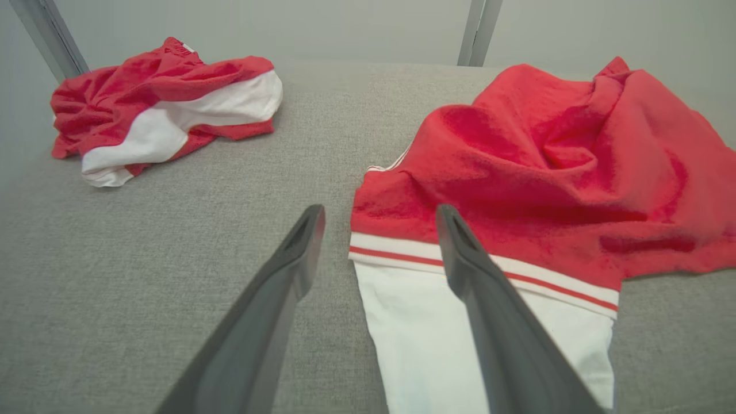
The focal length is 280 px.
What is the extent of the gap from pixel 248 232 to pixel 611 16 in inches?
38.06

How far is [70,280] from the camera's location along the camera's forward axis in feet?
0.518

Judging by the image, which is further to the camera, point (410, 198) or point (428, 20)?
point (428, 20)

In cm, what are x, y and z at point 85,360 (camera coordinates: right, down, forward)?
(-14.6, 8.4, 13.6)

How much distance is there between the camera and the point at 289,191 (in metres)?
0.210

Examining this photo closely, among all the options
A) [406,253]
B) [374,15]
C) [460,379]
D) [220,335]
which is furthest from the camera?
[374,15]

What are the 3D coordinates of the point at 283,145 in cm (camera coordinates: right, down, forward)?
(-7.3, -4.7, 24.6)

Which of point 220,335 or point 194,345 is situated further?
point 194,345

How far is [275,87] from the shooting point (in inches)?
10.25

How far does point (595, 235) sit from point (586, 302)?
0.041 metres

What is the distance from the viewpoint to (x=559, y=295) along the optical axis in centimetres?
16.2

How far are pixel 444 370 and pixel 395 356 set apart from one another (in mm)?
26

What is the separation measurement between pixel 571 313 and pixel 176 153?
0.300 meters

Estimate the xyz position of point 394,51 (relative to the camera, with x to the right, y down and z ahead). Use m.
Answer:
(0.069, -0.373, 0.704)

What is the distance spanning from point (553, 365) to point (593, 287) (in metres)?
0.150

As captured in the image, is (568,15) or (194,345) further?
(568,15)

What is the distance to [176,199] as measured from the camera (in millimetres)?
201

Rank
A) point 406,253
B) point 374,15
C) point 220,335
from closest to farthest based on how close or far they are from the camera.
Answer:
point 220,335, point 406,253, point 374,15

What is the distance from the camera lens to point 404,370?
0.142 meters

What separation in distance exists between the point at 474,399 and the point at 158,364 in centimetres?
16.1

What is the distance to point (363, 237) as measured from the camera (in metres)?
0.169

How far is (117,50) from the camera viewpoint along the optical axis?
656 millimetres

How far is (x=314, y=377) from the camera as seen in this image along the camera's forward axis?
5.50 inches
